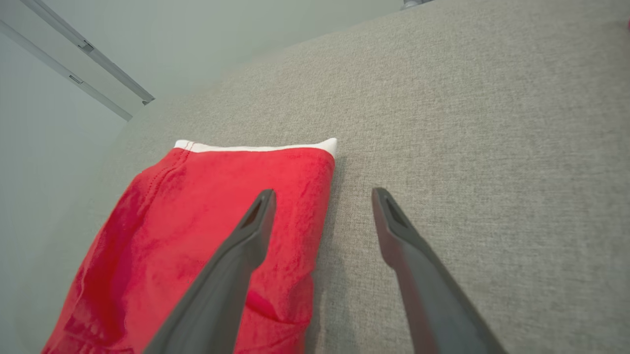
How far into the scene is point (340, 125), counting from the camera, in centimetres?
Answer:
17.8 centimetres
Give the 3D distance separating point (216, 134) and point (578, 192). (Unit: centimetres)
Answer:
26.7 centimetres
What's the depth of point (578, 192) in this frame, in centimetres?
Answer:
10.0 centimetres
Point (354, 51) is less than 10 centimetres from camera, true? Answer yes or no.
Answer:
no
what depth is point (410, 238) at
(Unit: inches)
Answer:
3.1 inches
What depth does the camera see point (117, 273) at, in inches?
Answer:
6.6 inches
